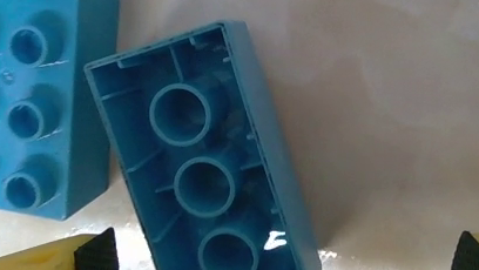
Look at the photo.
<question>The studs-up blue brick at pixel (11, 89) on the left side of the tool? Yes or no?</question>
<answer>yes</answer>
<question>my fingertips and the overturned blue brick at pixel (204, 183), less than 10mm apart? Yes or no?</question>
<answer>no</answer>
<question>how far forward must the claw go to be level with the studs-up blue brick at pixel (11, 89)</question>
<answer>2.3cm more.</answer>
